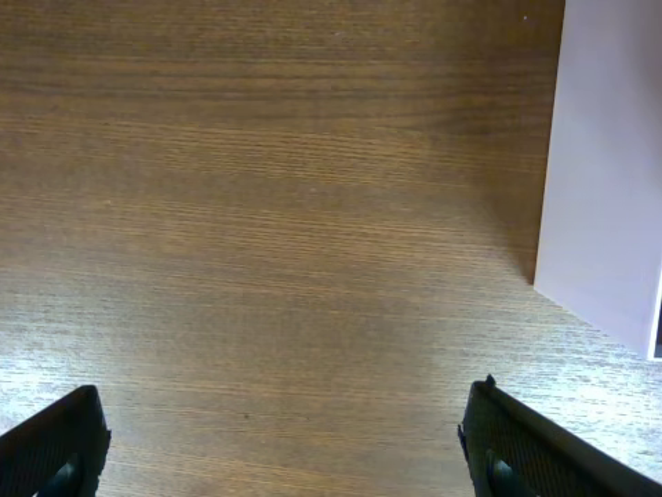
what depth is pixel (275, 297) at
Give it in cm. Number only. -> 27.2
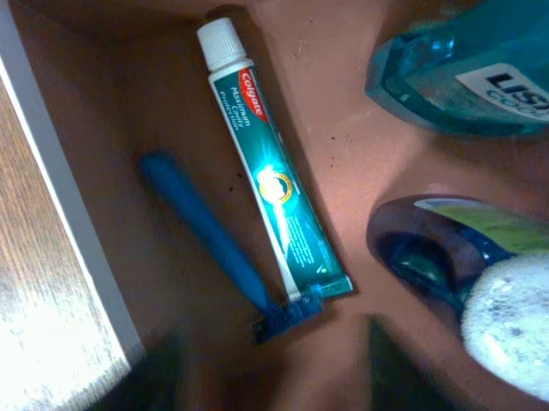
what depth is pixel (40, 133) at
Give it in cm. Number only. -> 9.4
